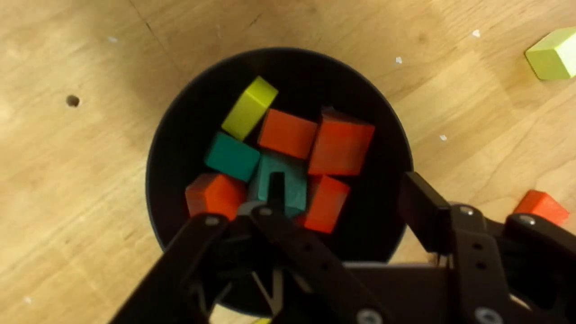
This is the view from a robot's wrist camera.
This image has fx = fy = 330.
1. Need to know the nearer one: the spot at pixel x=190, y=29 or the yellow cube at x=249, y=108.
The yellow cube at x=249, y=108, I think.
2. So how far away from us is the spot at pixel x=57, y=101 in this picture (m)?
Around 0.253 m.
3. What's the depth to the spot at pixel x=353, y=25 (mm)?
Estimated at 272 mm.
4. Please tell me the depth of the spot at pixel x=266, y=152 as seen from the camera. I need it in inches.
The camera is 9.4 in from the spot at pixel x=266, y=152.
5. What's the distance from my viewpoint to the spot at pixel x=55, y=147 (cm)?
25.6 cm from the camera.
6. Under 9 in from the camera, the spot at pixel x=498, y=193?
No.
